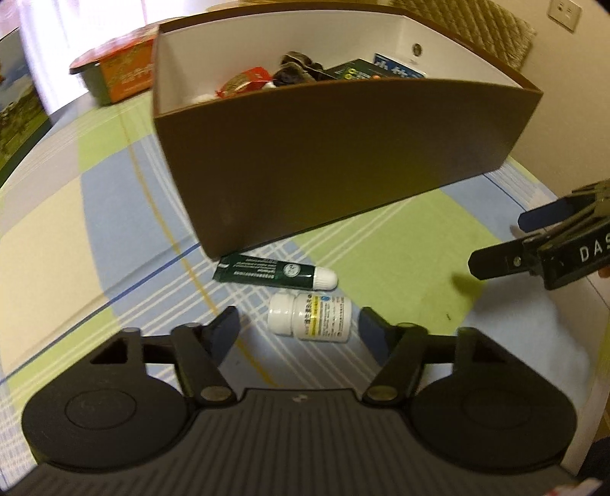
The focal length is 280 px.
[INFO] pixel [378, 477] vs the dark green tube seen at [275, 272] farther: the dark green tube seen at [275, 272]
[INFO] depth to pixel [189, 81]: 28.8 centimeters
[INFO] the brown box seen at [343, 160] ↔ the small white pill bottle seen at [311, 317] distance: 9.2 centimeters
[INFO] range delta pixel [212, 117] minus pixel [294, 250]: -9.8 centimeters
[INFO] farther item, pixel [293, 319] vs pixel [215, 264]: pixel [215, 264]
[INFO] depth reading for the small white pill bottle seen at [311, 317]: 15.2 centimeters
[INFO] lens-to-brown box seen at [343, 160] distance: 16.4 centimeters
